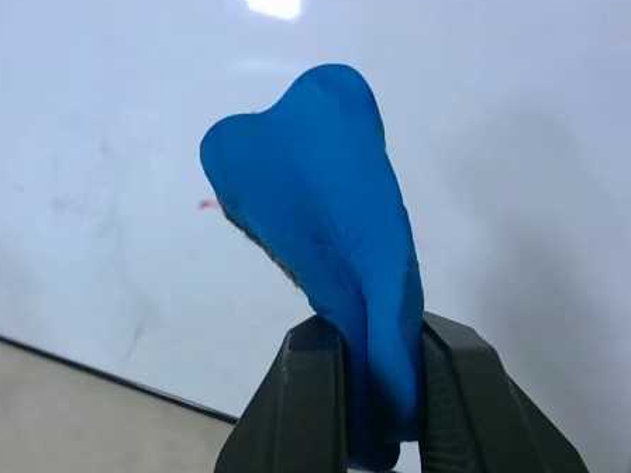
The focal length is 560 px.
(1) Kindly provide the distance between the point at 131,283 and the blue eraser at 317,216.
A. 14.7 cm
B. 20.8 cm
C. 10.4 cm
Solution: A
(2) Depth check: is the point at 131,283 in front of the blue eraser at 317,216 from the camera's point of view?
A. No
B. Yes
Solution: A
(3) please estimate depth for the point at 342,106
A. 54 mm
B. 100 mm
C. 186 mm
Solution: B
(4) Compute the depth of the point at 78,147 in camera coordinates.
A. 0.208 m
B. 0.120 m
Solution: A
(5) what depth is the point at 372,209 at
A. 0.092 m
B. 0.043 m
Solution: A
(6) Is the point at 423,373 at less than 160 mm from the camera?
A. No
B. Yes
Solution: B
